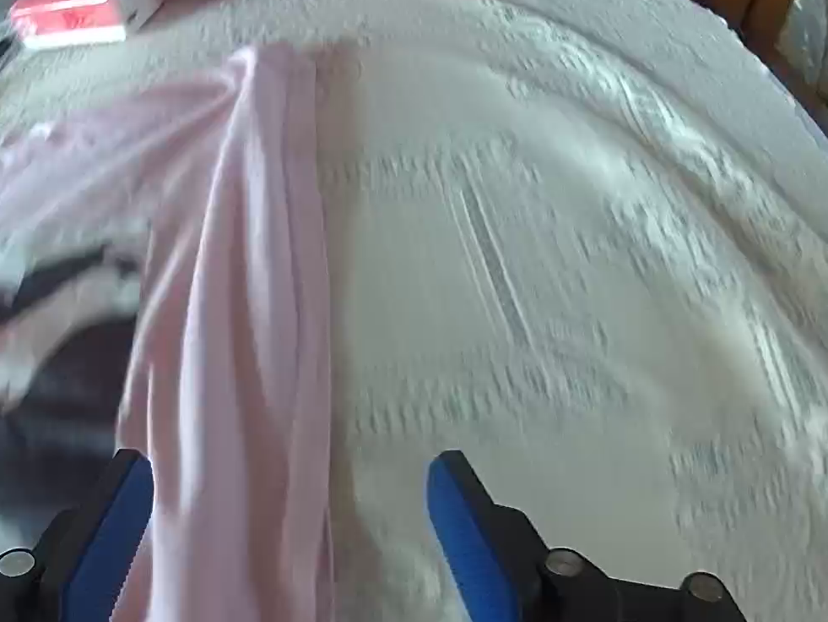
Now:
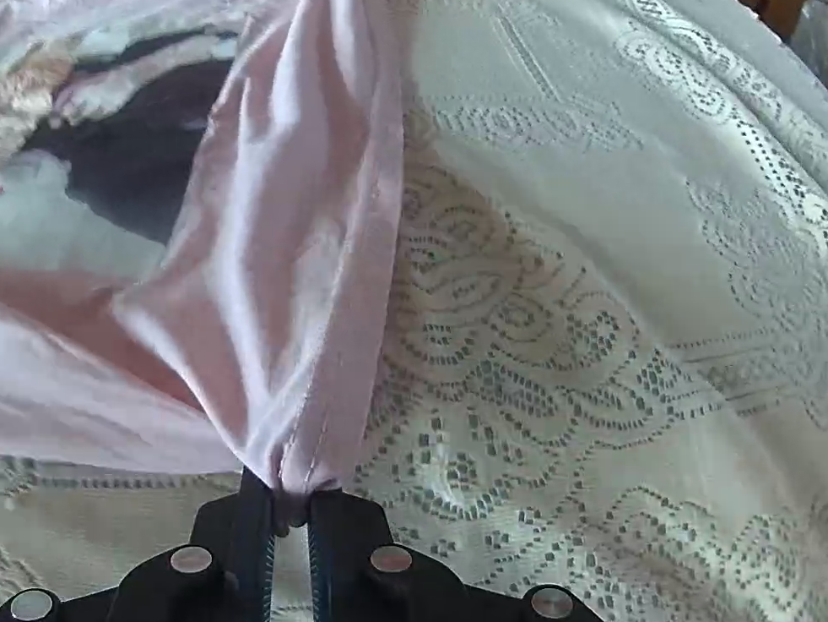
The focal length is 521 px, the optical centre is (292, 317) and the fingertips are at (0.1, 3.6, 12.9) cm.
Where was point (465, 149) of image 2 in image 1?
[405, 472]
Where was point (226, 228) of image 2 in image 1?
[155, 617]
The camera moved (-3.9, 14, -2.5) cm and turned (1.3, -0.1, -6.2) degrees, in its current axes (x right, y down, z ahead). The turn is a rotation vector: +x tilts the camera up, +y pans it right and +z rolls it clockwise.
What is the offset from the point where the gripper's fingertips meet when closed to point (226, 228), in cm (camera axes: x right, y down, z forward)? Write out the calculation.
Match in image 1: (155, 617)
Lens distortion: too large to triangulate
Estimated depth ~ 19.6 cm
Right of the camera = (x - centre x) * depth / focal length = (226 - 292) * 19.6 / 521 = -2.5 cm
Down from the camera = (y - centre y) * depth / focal length = (228 - 317) * 19.6 / 521 = -3.3 cm
From the fingertips = (right, down, depth) - fingertips = (-2.5, -3.3, 19.6) - (0.1, 3.6, 12.9) = (-2.6, -6.9, 6.7) cm
If I closed now, would that point be between the fingertips? no
